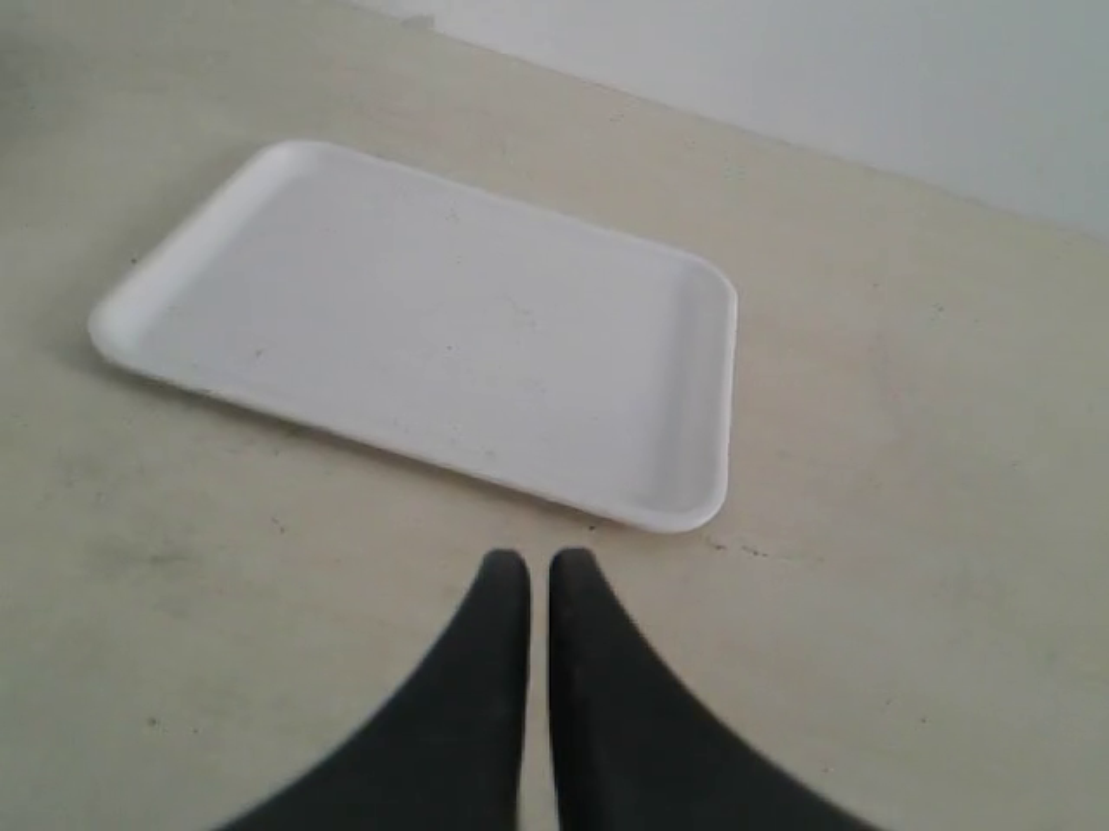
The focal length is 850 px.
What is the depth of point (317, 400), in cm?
34.2
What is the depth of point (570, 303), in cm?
42.7
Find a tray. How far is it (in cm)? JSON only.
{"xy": [383, 303], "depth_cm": 39.6}
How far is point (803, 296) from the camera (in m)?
0.479
